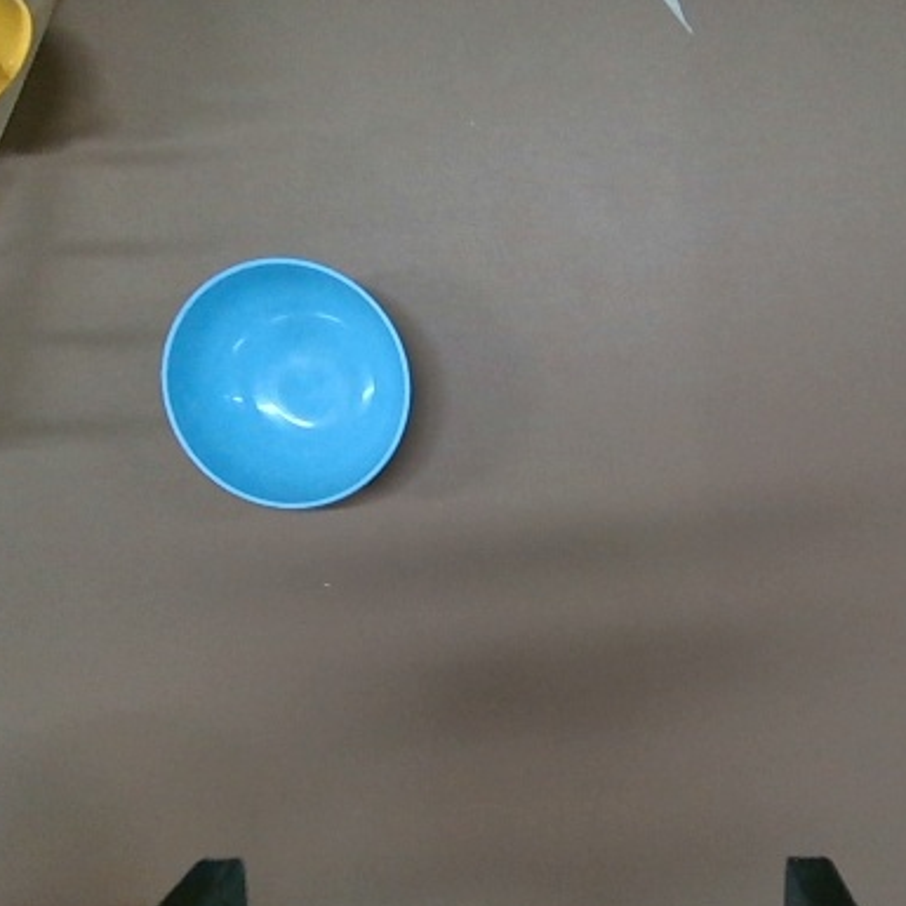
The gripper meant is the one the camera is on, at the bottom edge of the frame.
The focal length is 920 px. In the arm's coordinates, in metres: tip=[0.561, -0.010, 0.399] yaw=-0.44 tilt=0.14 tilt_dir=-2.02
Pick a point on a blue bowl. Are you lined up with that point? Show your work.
Blue bowl: pixel (283, 363)
Where the gripper would land: (560, 487)
Offset right in the picture ≈ -0.157 m
Offset up in the picture ≈ 0.078 m
Picture right, in the arm's axes = (cos(yaw), sin(yaw)) = (cos(-0.44), sin(-0.44)) = (0.905, -0.426)
Picture up, in the arm's axes = (-sin(yaw), cos(yaw)) = (0.426, 0.905)
Move = offset right · picture right + offset up · picture up = -0.157 · (0.905, -0.426) + 0.078 · (0.426, 0.905) = (-0.109, 0.137) m
Goal = tip + move = (0.561, -0.010) + (-0.109, 0.137) = (0.452, 0.127) m
Length of the move = √((-0.109)² + 0.137²) = 0.175 m
Lined up (within 0.02 m)? 0.175 ≥ 0.02, so no
